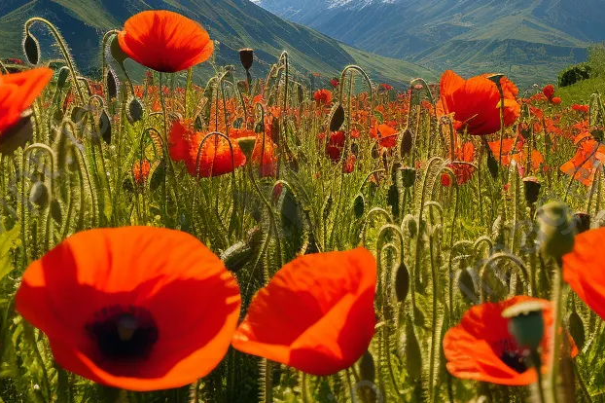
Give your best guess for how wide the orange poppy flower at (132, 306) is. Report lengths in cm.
7.7 cm
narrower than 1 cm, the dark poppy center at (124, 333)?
no
